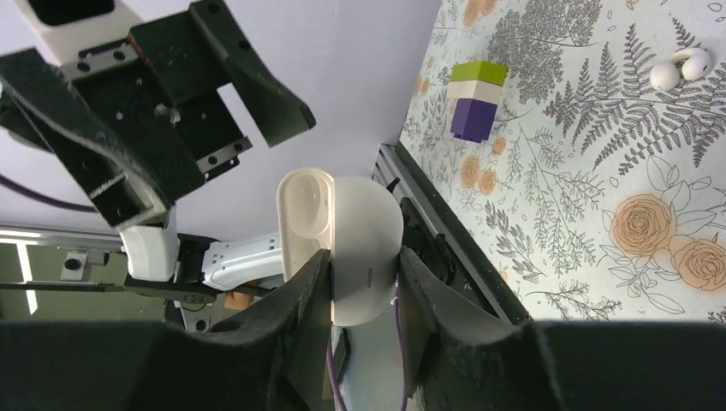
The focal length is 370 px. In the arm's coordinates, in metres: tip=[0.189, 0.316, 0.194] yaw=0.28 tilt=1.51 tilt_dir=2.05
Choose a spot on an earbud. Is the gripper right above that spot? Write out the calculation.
Earbud: pixel (697, 66)
Going straight down, the gripper lands at: (364, 255)
Gap right in the picture ≈ 0.051 m
Gap up in the picture ≈ 0.112 m
Picture right, in the arm's axes = (cos(yaw), sin(yaw)) = (cos(0.28), sin(0.28)) = (0.961, 0.276)
Picture up, in the arm's axes = (-sin(yaw), cos(yaw)) = (-0.276, 0.961)
Move = gap right × picture right + gap up × picture up = 0.051 × (0.961, 0.276) + 0.112 × (-0.276, 0.961) = (0.018, 0.122) m
Goal = tip + move = (0.189, 0.316) + (0.018, 0.122) = (0.207, 0.438) m
Length of the move = √(0.018² + 0.122²) = 0.123 m
Lined up (within 0.02 m)? 0.123 ≥ 0.02, so no
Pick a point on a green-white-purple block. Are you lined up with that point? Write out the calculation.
Green-white-purple block: pixel (473, 122)
Going straight down, the gripper lands at: (364, 255)
Gap right in the picture ≈ -0.126 m, after correcting for the viewing angle (in raw pixels, the point is right of the landing spot)
Gap up in the picture ≈ 0.214 m
Picture right, in the arm's axes = (cos(yaw), sin(yaw)) = (cos(0.28), sin(0.28)) = (0.961, 0.276)
Picture up, in the arm's axes = (-sin(yaw), cos(yaw)) = (-0.276, 0.961)
Move = gap right × picture right + gap up × picture up = -0.126 × (0.961, 0.276) + 0.214 × (-0.276, 0.961) = (-0.180, 0.171) m
Goal = tip + move = (0.189, 0.316) + (-0.180, 0.171) = (0.009, 0.487) m
Length of the move = √((-0.180)² + 0.171²) = 0.248 m
Lined up (within 0.02 m)? 0.248 ≥ 0.02, so no
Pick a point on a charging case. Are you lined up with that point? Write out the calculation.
Charging case: pixel (339, 213)
Going straight down, the gripper lands at: (364, 255)
Gap right in the picture ≈ 0.028 m, after correcting for the viewing angle (in raw pixels, the point is left of the landing spot)
Gap up in the picture ≈ 0.002 m
Picture right, in the arm's axes = (cos(yaw), sin(yaw)) = (cos(0.28), sin(0.28)) = (0.961, 0.276)
Picture up, in the arm's axes = (-sin(yaw), cos(yaw)) = (-0.276, 0.961)
Move = gap right × picture right + gap up × picture up = 0.028 × (0.961, 0.276) + 0.002 × (-0.276, 0.961) = (0.026, 0.010) m
Goal = tip + move = (0.189, 0.316) + (0.026, 0.010) = (0.215, 0.326) m
Length of the move = √(0.026² + 0.010²) = 0.028 m
Lined up (within 0.02 m)? 0.028 ≥ 0.02, so no
